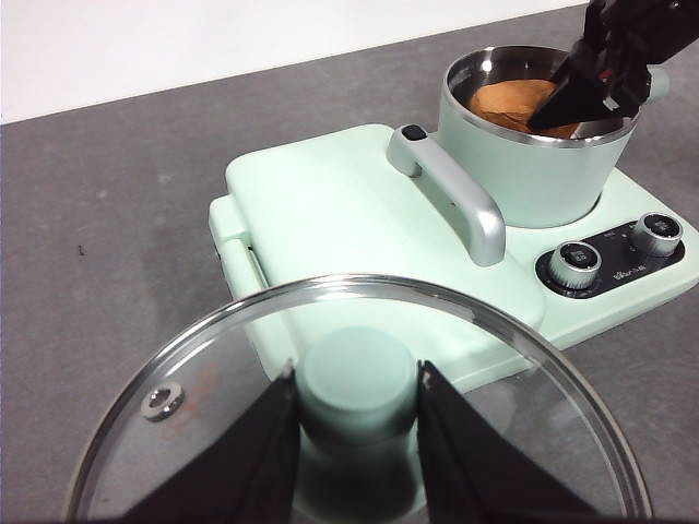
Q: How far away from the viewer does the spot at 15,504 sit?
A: approx. 31.8 cm
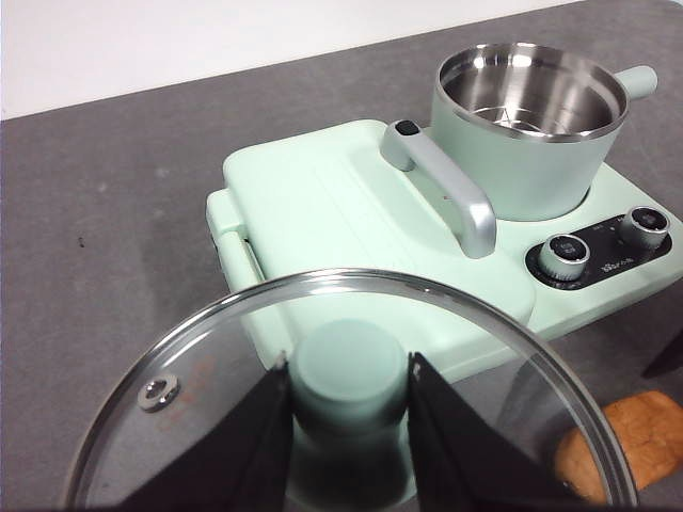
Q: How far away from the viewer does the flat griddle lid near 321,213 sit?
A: approx. 37.6 cm
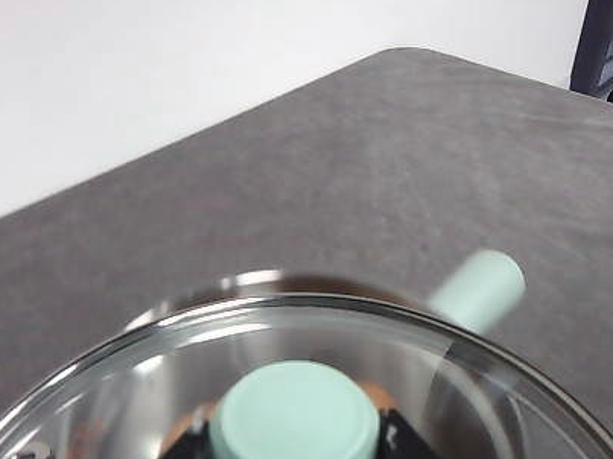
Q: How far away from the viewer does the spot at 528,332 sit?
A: approx. 48.3 cm
